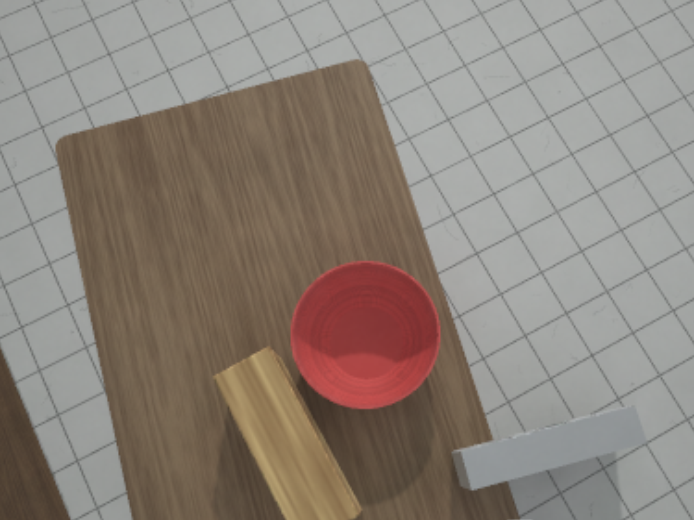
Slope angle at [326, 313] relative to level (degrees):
47
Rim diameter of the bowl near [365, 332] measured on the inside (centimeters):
8.1
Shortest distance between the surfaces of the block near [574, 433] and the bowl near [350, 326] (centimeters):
4.0
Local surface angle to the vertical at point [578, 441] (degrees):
90
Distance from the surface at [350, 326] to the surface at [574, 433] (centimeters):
14.3
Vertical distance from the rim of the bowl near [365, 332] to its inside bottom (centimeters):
3.2
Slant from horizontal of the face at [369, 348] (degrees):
0
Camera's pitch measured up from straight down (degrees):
17
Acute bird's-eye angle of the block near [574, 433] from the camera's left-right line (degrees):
13
